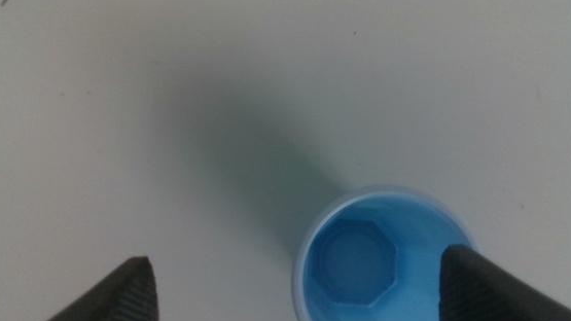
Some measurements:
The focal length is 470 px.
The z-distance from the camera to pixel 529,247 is 26 centimetres.
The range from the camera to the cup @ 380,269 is 25 centimetres.
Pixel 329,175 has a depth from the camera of 26 centimetres.
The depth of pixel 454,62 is 27 centimetres.
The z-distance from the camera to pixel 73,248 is 24 centimetres.
